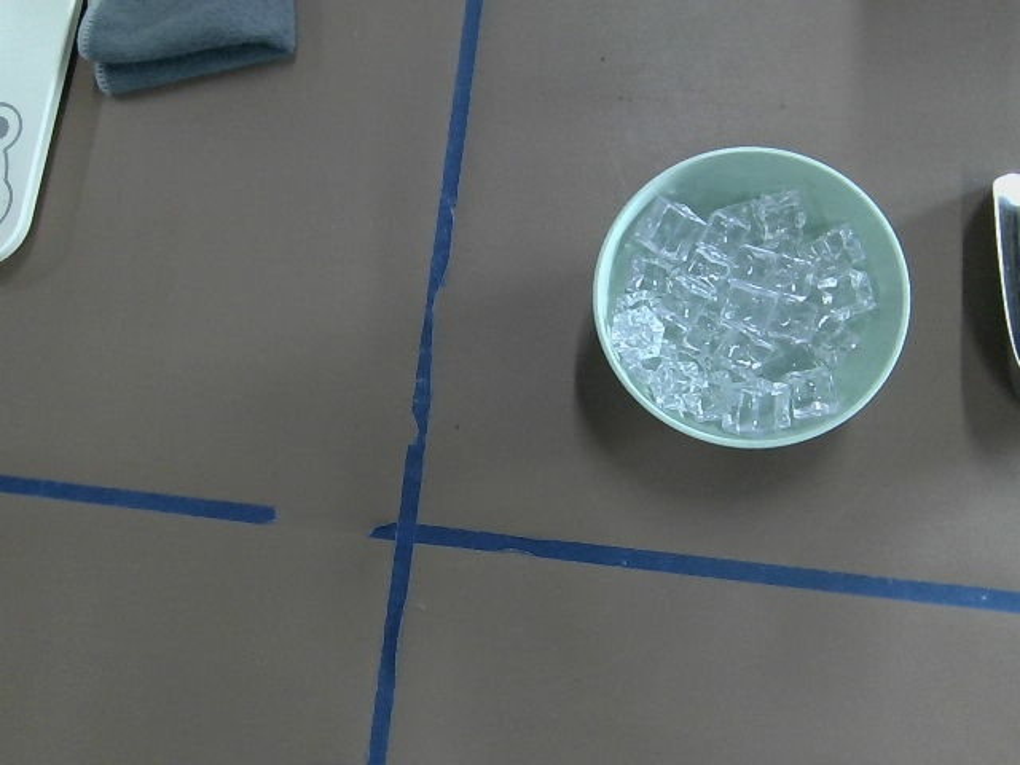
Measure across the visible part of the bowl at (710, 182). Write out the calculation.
Real span ≈ 13.7 cm
Edges: (593, 297), (909, 297)
Span in pixels = 909 - 593 = 316 px
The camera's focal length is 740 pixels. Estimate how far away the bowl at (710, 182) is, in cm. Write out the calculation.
Depth = focal length * real span / span in pixels = 740 * 13.7 / 316 = 32.1 cm
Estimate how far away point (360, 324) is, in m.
0.404
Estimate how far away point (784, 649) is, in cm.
35.9
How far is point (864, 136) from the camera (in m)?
0.388
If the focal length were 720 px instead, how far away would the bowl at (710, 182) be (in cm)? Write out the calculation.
Depth = focal length * real span / span in pixels = 720 * 13.7 / 316 = 31.2 cm
